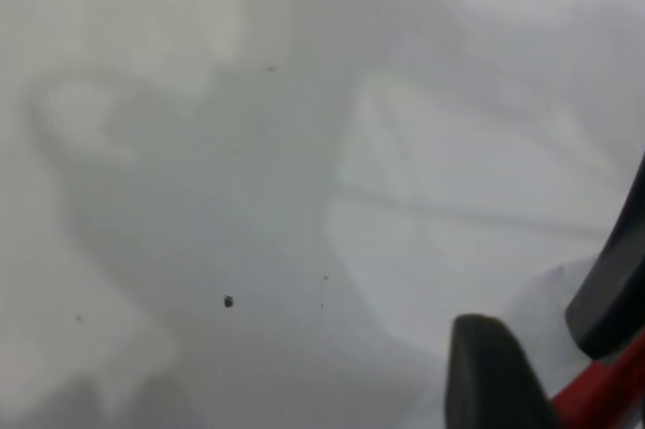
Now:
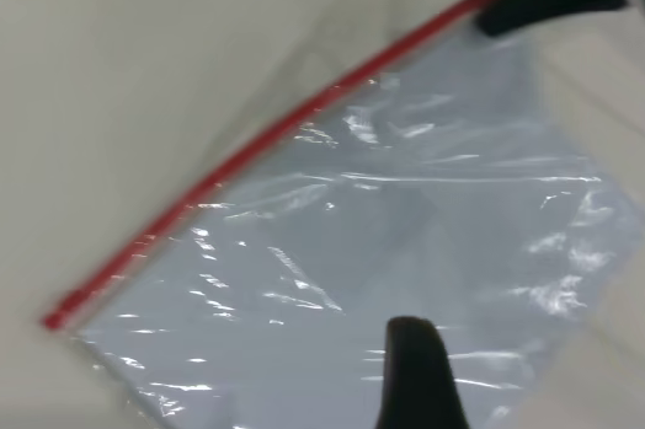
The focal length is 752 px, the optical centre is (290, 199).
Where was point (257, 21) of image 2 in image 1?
out of view
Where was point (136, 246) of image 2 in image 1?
out of view
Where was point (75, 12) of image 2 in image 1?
out of view
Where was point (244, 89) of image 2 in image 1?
out of view
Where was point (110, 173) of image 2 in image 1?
out of view
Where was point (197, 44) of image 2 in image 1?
out of view
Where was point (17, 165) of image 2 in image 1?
out of view
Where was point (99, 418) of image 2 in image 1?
out of view
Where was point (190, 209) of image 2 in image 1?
out of view
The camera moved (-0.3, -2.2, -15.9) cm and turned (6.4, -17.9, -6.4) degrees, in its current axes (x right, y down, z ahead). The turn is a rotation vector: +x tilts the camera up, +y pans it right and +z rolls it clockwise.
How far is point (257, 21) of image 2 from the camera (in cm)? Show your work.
Same point in image 1: out of view, so can't triangulate
Depth by eye: about 48.8 cm
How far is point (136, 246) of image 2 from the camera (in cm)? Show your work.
Same point in image 1: out of view, so can't triangulate
Depth by eye: about 42.3 cm
